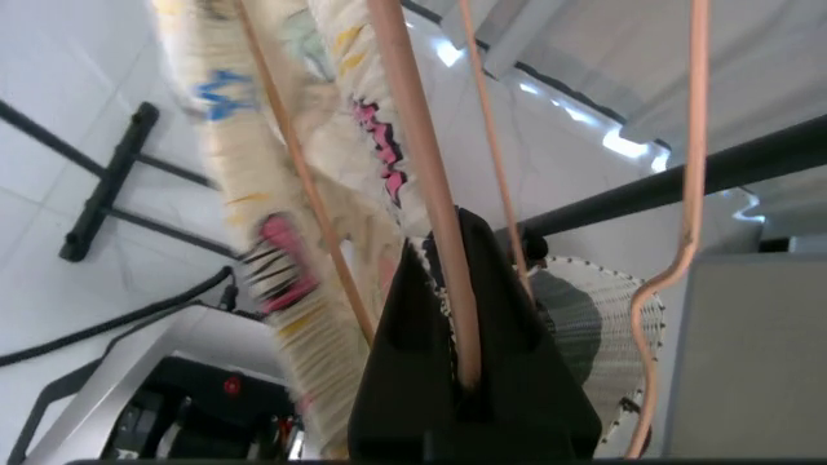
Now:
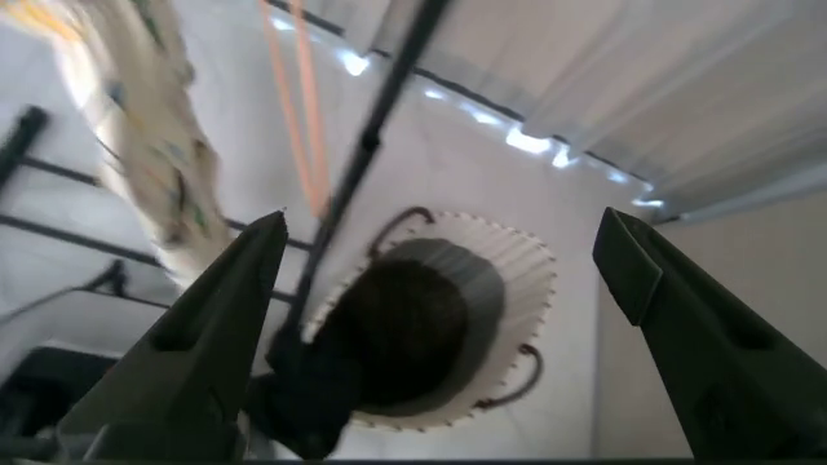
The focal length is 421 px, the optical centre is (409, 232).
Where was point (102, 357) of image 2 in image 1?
[221, 369]
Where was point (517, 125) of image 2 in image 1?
[616, 128]
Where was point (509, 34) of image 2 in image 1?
[628, 34]
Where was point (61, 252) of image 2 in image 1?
[171, 248]
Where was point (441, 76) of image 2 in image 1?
[541, 72]
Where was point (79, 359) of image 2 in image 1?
[200, 368]
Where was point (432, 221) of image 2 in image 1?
[545, 266]
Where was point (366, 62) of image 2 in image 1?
[460, 52]
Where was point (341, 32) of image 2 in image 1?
[439, 21]
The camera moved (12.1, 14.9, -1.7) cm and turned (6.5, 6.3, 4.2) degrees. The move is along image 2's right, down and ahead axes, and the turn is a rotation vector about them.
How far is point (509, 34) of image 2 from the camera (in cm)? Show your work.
Match in image 1: (628, 34)
Lens distortion: small
With the camera's turn undone = (628, 34) rotated by (-6.5, -6.3, -4.2) degrees = (552, 85)
Shift in y = 85 - 34 = 51 px
Pixels from centre = 85 - 232 = -147 px
Depth = (focal length * move down - pixels from centre * move ahead) / shift = (421 * 14.9 - (-147) * (-1.7)) / 51 = (6272.9 - 249.9) / 51 = 6023 / 51 = 118.1 cm
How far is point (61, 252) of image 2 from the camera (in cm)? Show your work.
Match in image 1: (171, 248)
Lens distortion: small
With the camera's turn undone = (171, 248) rotated by (-6.5, -6.3, -4.2) degrees = (106, 320)
Shift in y = 320 - 252 = 68 px
Pixels from centre = 320 - 232 = 88 px
Depth = (focal length * move down - pixels from centre * move ahead) / shift = (421 * 14.9 - 88 * (-1.7)) / 68 = (6272.9 - (-149.6)) / 68 = 6422.5 / 68 = 94.4 cm
